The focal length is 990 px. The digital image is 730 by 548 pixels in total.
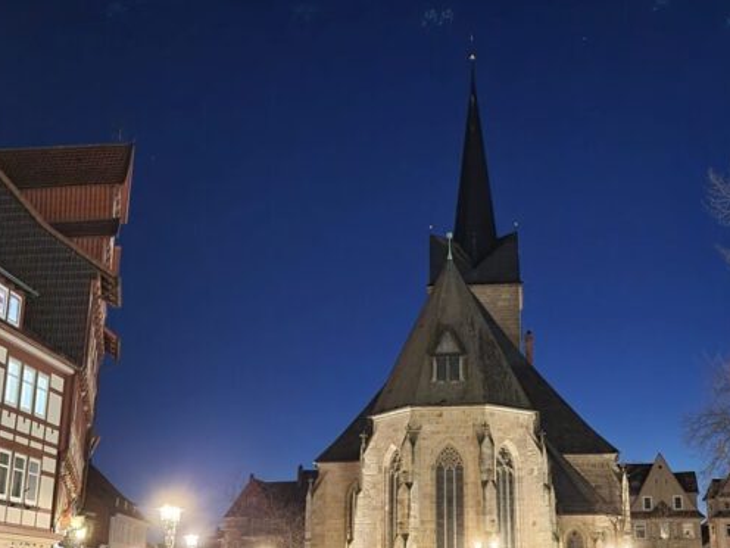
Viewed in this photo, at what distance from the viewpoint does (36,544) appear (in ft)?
111

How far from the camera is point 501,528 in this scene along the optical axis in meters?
50.8

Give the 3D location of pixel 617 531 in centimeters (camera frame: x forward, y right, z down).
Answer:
(5644, 1476, 1502)

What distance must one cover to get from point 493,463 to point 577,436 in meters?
14.8

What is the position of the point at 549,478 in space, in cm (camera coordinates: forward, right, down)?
(5206, 990, 1090)

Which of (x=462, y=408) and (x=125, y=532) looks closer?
(x=462, y=408)

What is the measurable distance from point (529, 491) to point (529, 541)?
255 centimetres

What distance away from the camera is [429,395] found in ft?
177

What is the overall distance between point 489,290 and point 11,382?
158ft

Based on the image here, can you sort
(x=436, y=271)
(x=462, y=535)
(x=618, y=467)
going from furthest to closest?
(x=436, y=271), (x=618, y=467), (x=462, y=535)

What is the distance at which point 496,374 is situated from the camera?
179 ft

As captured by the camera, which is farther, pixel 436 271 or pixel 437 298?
pixel 436 271

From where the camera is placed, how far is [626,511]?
60.5 metres

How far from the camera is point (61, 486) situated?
35.7m

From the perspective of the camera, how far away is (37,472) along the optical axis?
111ft

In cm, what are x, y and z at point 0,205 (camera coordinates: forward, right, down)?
(3677, -1269, -238)

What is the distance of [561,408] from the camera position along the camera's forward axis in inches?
2634

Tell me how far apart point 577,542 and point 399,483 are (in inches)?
466

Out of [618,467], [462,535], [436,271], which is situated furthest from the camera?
[436,271]

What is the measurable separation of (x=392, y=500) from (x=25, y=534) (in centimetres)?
2354

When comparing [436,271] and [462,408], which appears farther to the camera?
[436,271]

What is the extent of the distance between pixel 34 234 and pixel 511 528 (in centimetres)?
2795

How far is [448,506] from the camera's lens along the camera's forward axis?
169ft
